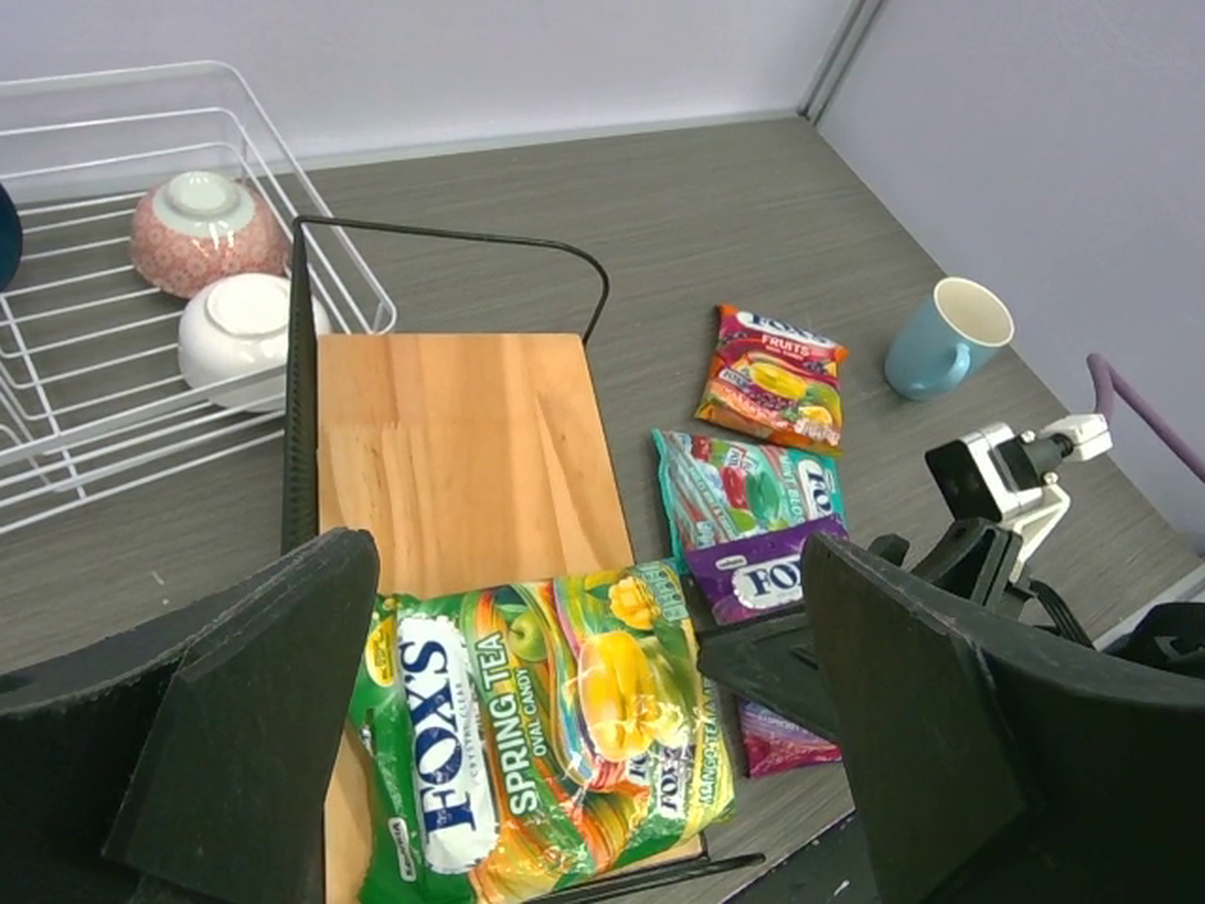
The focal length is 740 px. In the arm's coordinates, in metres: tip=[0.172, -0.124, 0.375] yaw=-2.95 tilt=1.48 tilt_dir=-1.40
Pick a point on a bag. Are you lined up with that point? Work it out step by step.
Bag: pixel (546, 744)
Going straight down, the gripper lands at: (490, 740)
Offset right in the picture ≈ 0.022 m
Offset up in the picture ≈ -0.001 m
Picture right, in the arm's axes = (cos(yaw), sin(yaw)) = (cos(-2.95), sin(-2.95)) = (-0.982, -0.190)
Picture up, in the arm's axes = (-sin(yaw), cos(yaw)) = (0.190, -0.982)
Move = offset right × picture right + offset up × picture up = 0.022 × (-0.982, -0.190) + (-0.001) × (0.190, -0.982) = (-0.022, -0.003) m
New position = tip + move = (0.172, -0.124) + (-0.022, -0.003) = (0.150, -0.127) m
Distance to move = √((-0.022)² + (-0.003)²) = 0.022 m
Lined up (within 0.02 m)? 0.022 ≥ 0.02, so no
